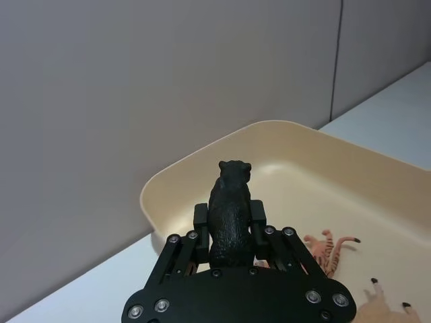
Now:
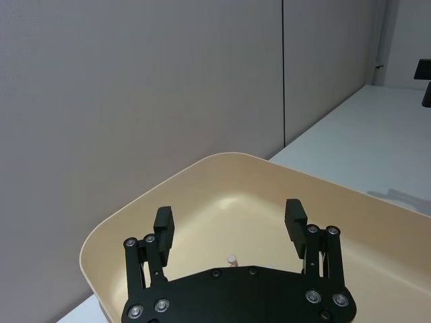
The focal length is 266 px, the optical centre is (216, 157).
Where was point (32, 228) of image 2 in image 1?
[106, 170]
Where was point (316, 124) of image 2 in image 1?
[367, 101]
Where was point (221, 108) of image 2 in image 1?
[272, 76]
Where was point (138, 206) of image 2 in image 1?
[192, 162]
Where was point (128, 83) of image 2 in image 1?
[191, 44]
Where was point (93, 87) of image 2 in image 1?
[162, 46]
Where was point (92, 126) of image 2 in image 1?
[158, 83]
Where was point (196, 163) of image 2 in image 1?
[245, 128]
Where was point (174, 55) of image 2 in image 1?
[233, 19]
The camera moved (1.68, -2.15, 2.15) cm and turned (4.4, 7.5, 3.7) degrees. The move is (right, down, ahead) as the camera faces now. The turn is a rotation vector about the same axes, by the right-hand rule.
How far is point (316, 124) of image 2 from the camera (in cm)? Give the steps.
In image 1: (367, 101)
Lens distortion: small
Without the rotation = (367, 101) rotated by (-4.4, -7.5, -3.7) degrees = (319, 117)
Parallax in y = 117 - 124 = -7 px, too small to triangulate
Depth: about 63.4 cm
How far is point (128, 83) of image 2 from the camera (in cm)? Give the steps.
In image 1: (191, 44)
Lens distortion: small
Without the rotation = (191, 44) rotated by (-4.4, -7.5, -3.7) degrees = (150, 68)
Parallax in x = 150 - 128 = 22 px
Pixels from centre = 150 - 216 = -66 px
Depth = (focal length * move right - pixels from centre * move ahead) / parallax = (266 * 1.68 - (-66) * 2.15) / 22 = (446.88 - (-141.9)) / 22 = 588.78 / 22 = 26.8 cm
